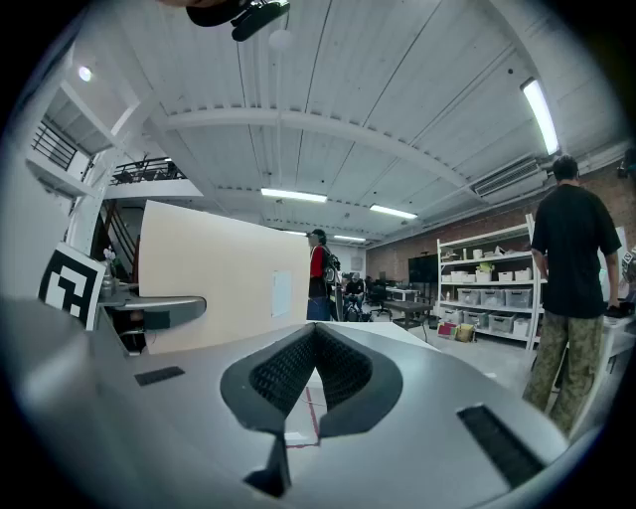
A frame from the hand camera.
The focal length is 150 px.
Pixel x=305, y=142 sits 1.83 meters from the camera.
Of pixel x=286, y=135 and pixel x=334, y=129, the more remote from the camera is pixel x=286, y=135.
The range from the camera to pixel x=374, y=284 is 4.57 meters.
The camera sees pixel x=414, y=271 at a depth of 3.76 meters.
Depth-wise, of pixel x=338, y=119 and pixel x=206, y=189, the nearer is pixel x=338, y=119.
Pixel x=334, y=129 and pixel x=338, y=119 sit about 0.18 meters from each other.
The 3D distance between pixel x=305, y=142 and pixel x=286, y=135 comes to 0.28 meters.
